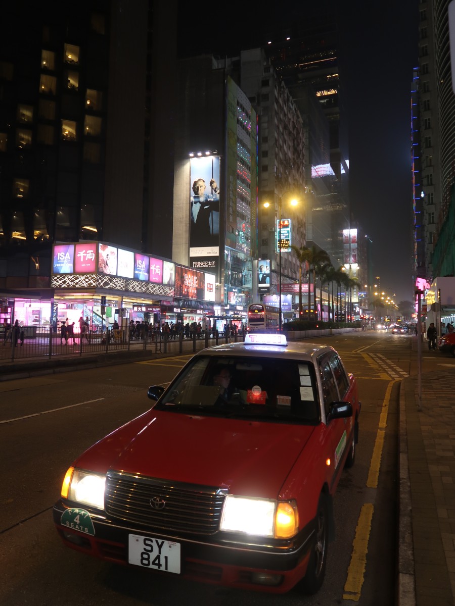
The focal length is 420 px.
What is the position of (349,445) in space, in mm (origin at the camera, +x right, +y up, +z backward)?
(1430, -1673, -4871)

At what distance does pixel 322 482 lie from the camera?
284cm

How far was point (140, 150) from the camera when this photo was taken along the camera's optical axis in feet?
174

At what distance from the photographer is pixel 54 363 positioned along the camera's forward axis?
15234 mm

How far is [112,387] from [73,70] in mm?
51250

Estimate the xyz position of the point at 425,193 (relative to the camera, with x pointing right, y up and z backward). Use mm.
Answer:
(36717, 20253, -76938)

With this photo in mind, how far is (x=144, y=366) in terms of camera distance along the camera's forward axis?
16.9 metres

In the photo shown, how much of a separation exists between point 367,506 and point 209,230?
69.1 m

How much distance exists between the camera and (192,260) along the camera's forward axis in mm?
72438

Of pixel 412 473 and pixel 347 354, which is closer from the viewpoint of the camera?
pixel 412 473

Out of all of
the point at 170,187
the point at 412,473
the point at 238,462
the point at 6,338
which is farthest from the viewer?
the point at 170,187

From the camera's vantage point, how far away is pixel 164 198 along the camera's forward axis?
5850 centimetres

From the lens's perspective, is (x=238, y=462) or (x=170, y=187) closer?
(x=238, y=462)

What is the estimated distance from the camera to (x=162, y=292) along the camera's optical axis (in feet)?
154

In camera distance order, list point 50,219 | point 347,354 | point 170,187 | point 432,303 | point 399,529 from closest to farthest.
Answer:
point 399,529 → point 347,354 → point 432,303 → point 50,219 → point 170,187

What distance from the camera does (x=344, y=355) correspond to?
23734mm

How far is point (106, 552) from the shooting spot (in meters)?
2.51

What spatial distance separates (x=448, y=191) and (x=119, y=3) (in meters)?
45.7

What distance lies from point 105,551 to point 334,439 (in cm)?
203

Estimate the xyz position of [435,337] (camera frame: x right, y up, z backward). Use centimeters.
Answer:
(1330, -222, -2666)

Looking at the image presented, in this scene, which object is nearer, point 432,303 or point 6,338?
point 6,338

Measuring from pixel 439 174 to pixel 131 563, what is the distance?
83.6m

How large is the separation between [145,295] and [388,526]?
1618 inches
